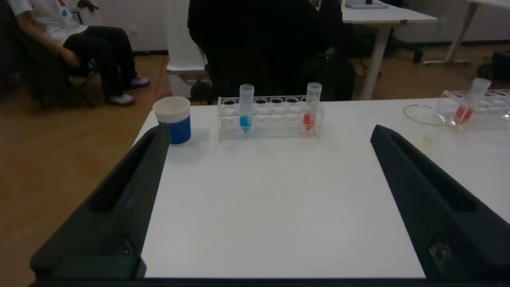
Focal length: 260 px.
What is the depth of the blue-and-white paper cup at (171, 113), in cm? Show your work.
Actual span ≈ 10.4 cm
Edge pixels: (171, 96), (172, 143)
Apparent span = sqrt((172 - 171)^2 + (143 - 96)^2) = 47 px
Depth = focal length * actual span / apparent span = 260 * 10.4 / 47 = 57.5 cm
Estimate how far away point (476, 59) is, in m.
3.04
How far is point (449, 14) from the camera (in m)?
3.23
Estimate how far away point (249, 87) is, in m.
0.55
